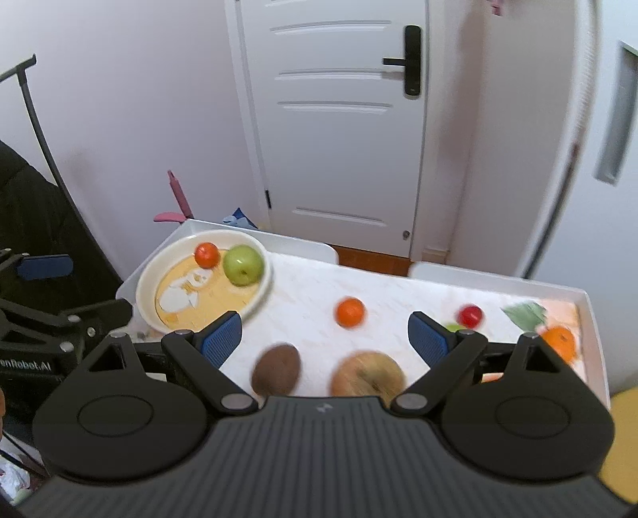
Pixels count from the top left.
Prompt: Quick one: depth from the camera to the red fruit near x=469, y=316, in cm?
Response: 31.9

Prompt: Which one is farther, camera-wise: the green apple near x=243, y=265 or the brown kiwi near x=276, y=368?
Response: green apple

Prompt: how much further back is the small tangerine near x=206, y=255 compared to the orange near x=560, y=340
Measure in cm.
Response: 17.1

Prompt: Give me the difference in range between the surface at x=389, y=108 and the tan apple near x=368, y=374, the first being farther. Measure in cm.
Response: 81.3

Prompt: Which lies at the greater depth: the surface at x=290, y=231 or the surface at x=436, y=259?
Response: surface at x=290, y=231

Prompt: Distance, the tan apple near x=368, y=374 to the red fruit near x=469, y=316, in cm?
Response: 16.1

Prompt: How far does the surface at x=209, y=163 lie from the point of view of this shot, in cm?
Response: 114.5

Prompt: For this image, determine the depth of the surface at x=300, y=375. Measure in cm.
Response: 30.2

